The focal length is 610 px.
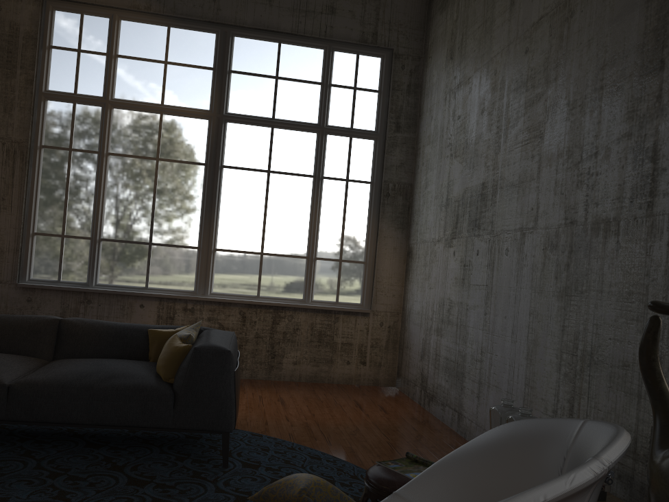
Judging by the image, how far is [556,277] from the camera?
4212mm

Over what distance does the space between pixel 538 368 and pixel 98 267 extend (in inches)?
207

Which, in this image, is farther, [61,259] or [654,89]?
[61,259]

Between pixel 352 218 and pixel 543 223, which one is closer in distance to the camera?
pixel 543 223

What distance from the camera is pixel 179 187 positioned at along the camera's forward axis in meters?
7.49

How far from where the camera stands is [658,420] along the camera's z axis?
7.72 ft

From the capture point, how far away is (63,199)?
23.8 feet

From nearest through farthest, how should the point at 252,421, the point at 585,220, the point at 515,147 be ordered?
the point at 585,220 → the point at 515,147 → the point at 252,421

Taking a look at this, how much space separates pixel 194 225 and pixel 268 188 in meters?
1.03

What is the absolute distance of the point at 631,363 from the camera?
11.0 ft

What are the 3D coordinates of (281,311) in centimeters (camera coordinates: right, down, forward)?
(-67, 75, 759)

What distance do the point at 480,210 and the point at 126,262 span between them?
4.27 meters

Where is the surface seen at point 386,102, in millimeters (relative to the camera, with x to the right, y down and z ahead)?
(679, -1919, 7938)

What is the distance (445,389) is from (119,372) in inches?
128

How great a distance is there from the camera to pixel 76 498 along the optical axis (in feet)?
11.1

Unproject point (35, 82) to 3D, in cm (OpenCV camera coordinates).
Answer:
(-352, -198, 721)

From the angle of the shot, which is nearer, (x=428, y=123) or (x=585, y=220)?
(x=585, y=220)

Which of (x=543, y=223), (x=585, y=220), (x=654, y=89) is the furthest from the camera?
(x=543, y=223)

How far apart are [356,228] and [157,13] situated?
356cm

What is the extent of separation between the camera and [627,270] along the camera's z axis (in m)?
3.46

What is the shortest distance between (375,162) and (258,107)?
1.64 m

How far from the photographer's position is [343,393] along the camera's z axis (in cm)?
707

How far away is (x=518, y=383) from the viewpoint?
4590mm
